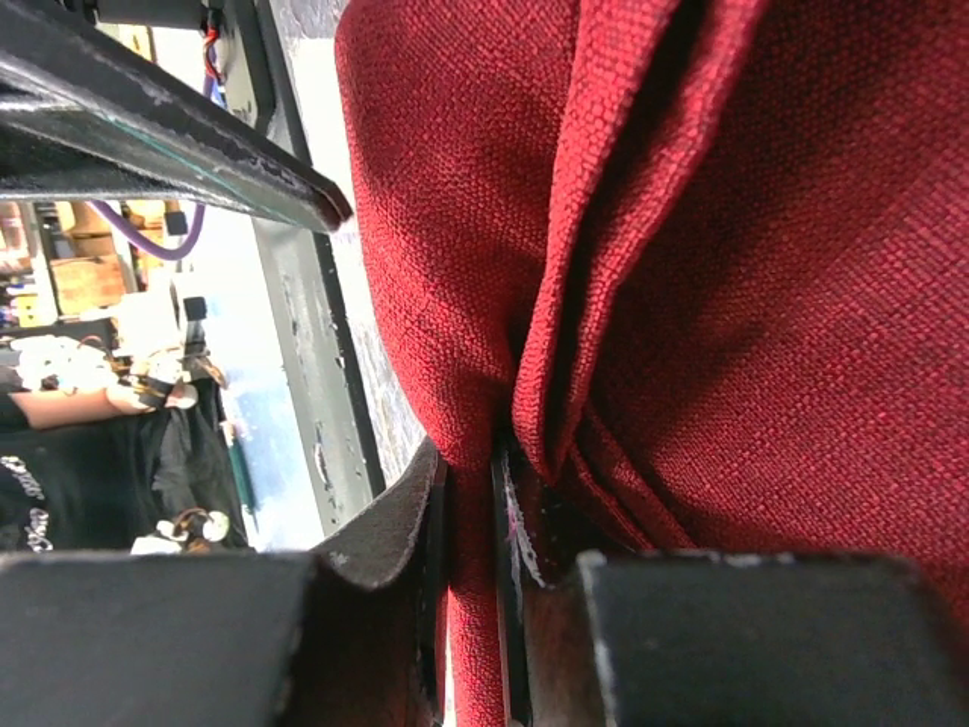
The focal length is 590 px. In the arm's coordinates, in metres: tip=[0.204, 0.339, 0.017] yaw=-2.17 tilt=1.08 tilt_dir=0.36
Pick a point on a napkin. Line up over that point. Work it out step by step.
Napkin: at (727, 229)
Going straight down, the gripper lands at: (485, 444)
Offset right in the picture ≈ 0.061 m
Offset up in the picture ≈ 0.059 m
Picture right, in the arm's axes = (cos(yaw), sin(yaw)) = (cos(-2.17), sin(-2.17)) = (-0.564, -0.826)
Picture up, in the arm's axes = (-sin(yaw), cos(yaw)) = (0.826, -0.564)
Move = offset right × picture right + offset up × picture up = 0.061 × (-0.564, -0.826) + 0.059 × (0.826, -0.564) = (0.014, -0.084) m
New position = tip + move = (0.204, 0.339) + (0.014, -0.084) = (0.218, 0.255) m
Distance to move = √(0.014² + (-0.084)²) = 0.085 m
Lined up already (within 0.02 m)? 0.085 ≥ 0.02, so no
